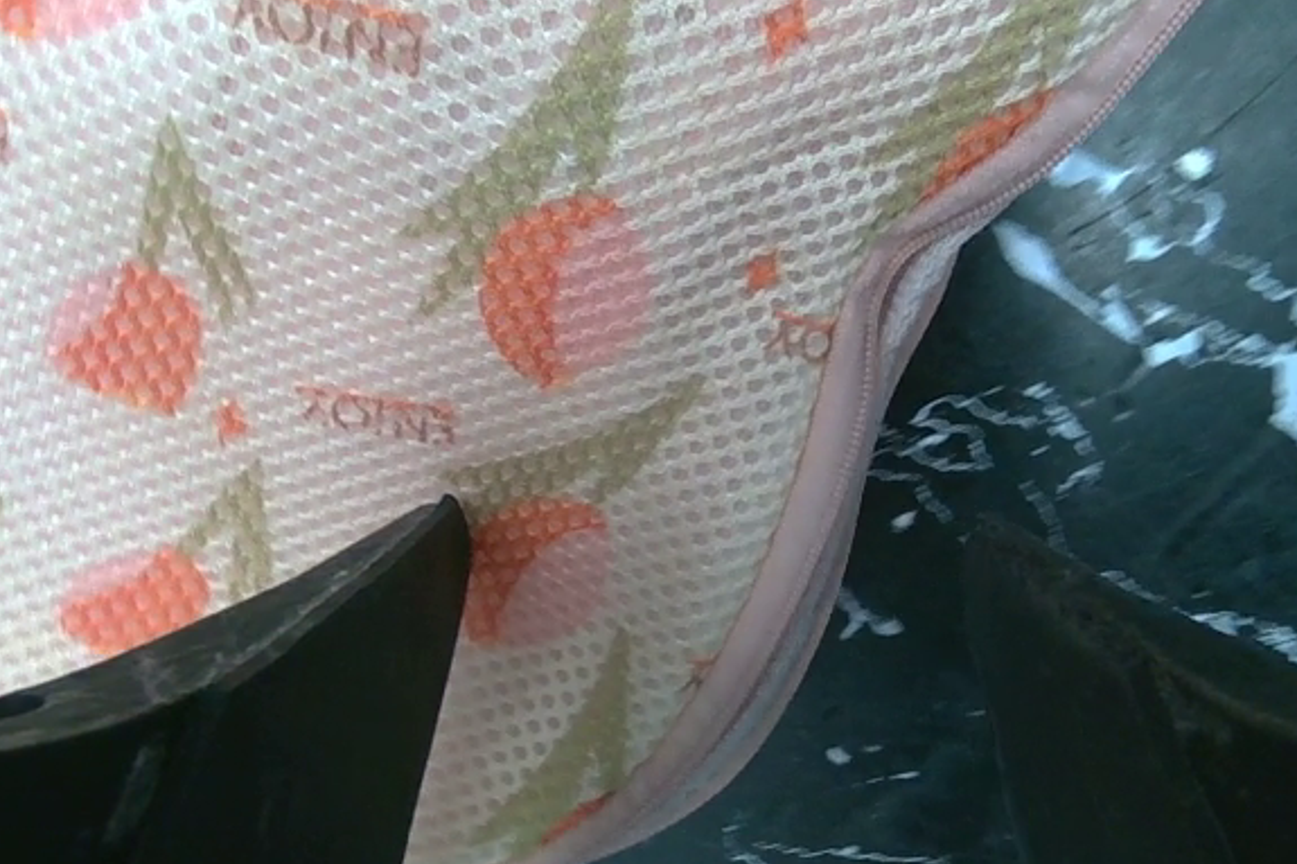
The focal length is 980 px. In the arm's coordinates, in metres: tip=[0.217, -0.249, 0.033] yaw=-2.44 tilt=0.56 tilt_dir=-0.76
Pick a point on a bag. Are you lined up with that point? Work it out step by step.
Bag: at (364, 183)
Spot straight below the gripper: (709, 529)
Error right in the image ≈ -0.046 m
Error up in the image ≈ 0.053 m
Image right, in the arm's axes = (cos(yaw), sin(yaw)) = (cos(-2.44), sin(-2.44)) = (-0.764, -0.645)
Image up, in the arm's axes = (-sin(yaw), cos(yaw)) = (0.645, -0.764)
Move = error right · image right + error up · image up = -0.046 · (-0.764, -0.645) + 0.053 · (0.645, -0.764) = (0.069, -0.011) m
New position = tip + move = (0.217, -0.249) + (0.069, -0.011) = (0.286, -0.260) m
Length of the move = √(0.069² + (-0.011)²) = 0.070 m
Lined up (within 0.02 m)? 0.070 ≥ 0.02, so no
